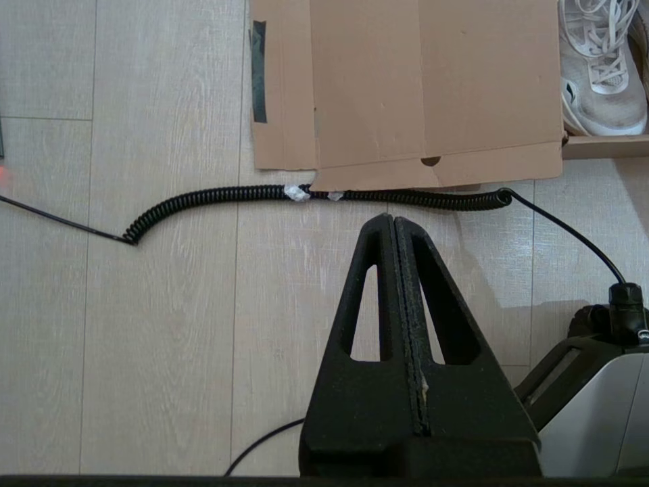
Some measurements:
Prompt: Give me the depth of pixel (253, 299). I need it in inches.
Response: 24.5 inches

Prompt: Give me the depth of pixel (124, 337). I need it in inches.
Response: 24.9 inches

Prompt: Give me the depth of pixel (128, 172). I need it in inches.
Response: 25.0 inches

Prompt: Give me the depth of pixel (449, 226). I need it in inches.
Response: 23.8 inches

Prompt: Give me the depth of pixel (427, 107). I need it in inches.
Response: 22.0 inches

Prompt: Give me the depth of pixel (36, 245). I need it in inches.
Response: 25.3 inches

Prompt: Measure how far pixel (124, 337) and pixel (449, 226) are from each other. I need it in inches.
Response: 19.0 inches

Prompt: Need depth of pixel (510, 333) from the camera. I need it in inches.
Response: 23.5 inches

